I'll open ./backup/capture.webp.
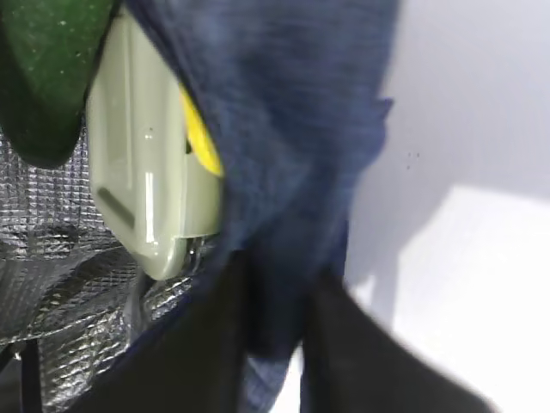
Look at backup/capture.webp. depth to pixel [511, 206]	121 millimetres
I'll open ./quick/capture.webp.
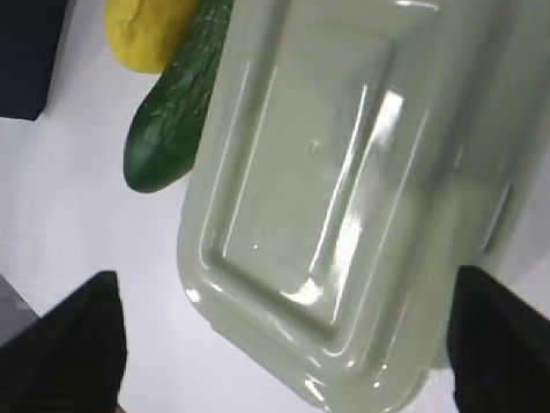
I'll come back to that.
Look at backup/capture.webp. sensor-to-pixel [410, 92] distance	140 millimetres
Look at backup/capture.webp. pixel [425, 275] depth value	147 millimetres
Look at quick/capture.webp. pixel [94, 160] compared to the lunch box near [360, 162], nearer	the lunch box near [360, 162]
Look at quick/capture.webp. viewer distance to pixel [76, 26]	344 millimetres
